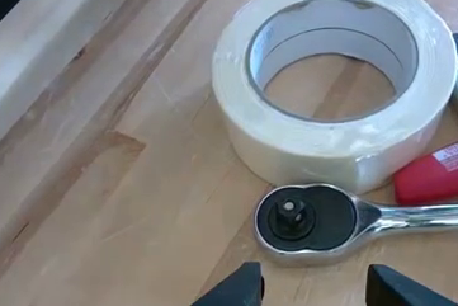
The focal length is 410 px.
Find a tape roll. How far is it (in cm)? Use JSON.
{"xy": [362, 19], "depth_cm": 21.5}
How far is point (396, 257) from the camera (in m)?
0.186
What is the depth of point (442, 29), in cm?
19.3
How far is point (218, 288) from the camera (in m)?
0.089
